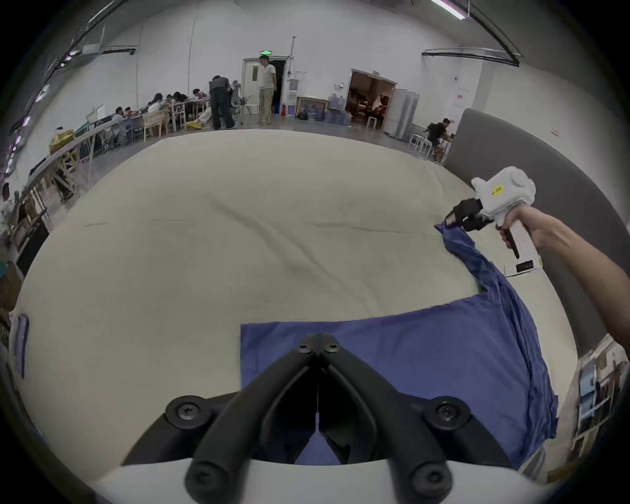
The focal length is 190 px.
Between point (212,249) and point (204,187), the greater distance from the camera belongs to point (204,187).
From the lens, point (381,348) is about 18.1 cm away.
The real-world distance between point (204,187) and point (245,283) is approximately 29.5 cm.
